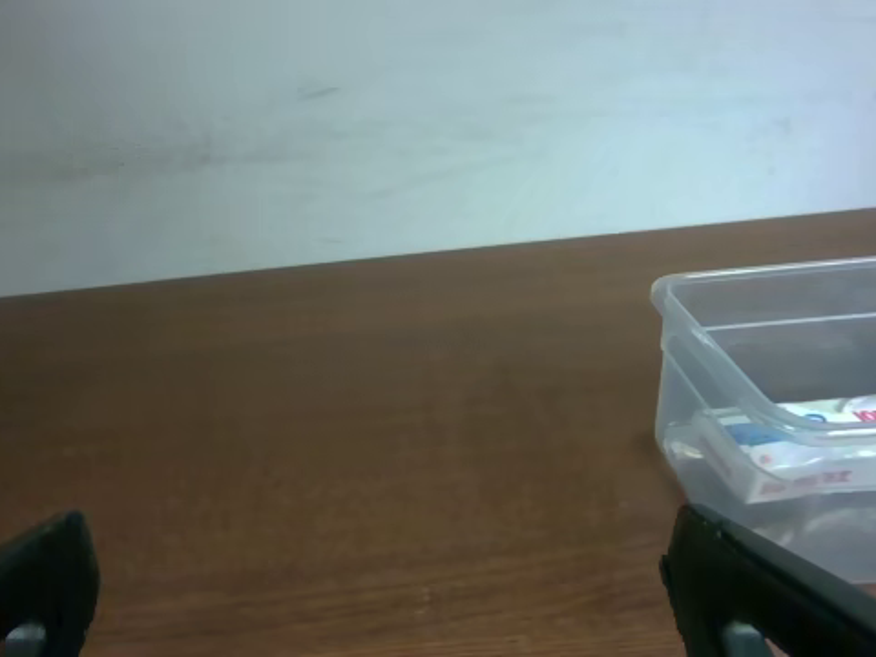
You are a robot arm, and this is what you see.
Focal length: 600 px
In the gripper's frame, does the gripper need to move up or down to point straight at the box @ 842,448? Move down.
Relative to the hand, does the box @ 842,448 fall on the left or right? It's right for the box @ 842,448.
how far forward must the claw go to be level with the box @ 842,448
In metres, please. About 0.107 m along the axis.
